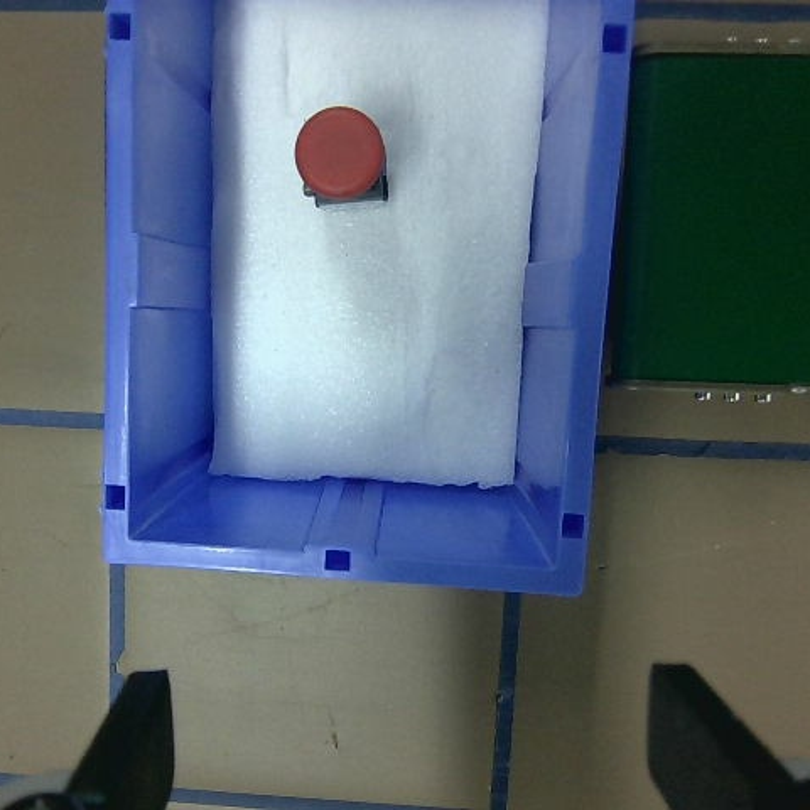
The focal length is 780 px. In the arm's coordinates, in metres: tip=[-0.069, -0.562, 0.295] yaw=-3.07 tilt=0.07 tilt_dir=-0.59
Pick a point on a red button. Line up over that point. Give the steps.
Red button: at (341, 144)
Going straight down, the gripper lands at: (397, 477)
Error right in the image ≈ -0.022 m
Error up in the image ≈ 0.157 m
Image right, in the arm's axes = (cos(yaw), sin(yaw)) = (cos(-3.07), sin(-3.07)) = (-0.997, -0.072)
Image up, in the arm's axes = (-sin(yaw), cos(yaw)) = (0.072, -0.997)
Move = error right · image right + error up · image up = -0.022 · (-0.997, -0.072) + 0.157 · (0.072, -0.997) = (0.033, -0.155) m
New position = tip + move = (-0.069, -0.562) + (0.033, -0.155) = (-0.036, -0.717) m
Length of the move = √(0.033² + (-0.155)²) = 0.158 m
Lined up already (within 0.02 m)? 0.158 ≥ 0.02, so no
